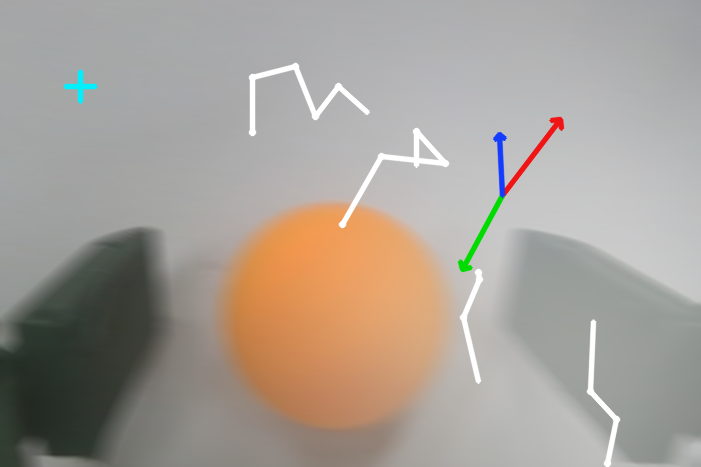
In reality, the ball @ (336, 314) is 37 mm wide.
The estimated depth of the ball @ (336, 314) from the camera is 69 mm.
